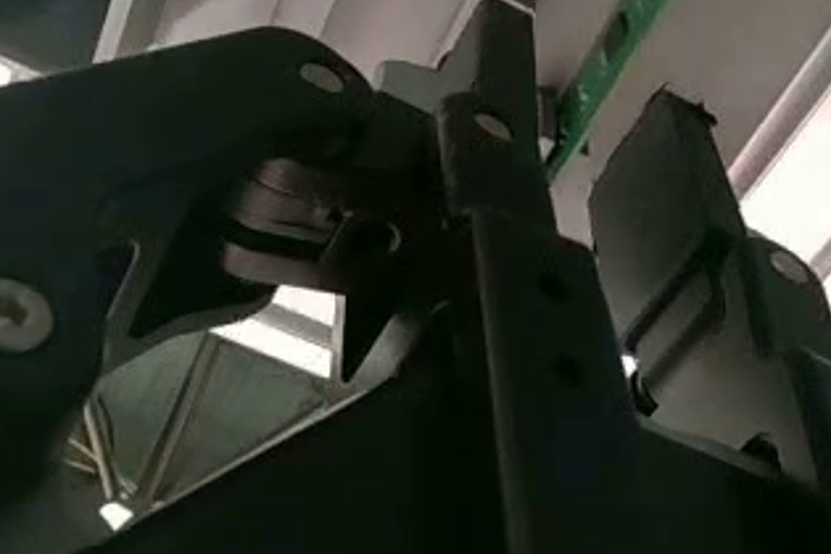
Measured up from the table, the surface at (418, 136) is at 15.5 cm.
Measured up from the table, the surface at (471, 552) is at 21.0 cm.
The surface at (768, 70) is 0.0 cm above the table.
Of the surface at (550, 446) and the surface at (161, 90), the surface at (161, 90) is lower.
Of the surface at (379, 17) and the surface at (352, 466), the surface at (352, 466) is higher.
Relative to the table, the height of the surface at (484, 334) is 19.3 cm.
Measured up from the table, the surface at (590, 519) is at 21.0 cm.
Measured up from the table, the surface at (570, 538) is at 21.2 cm.
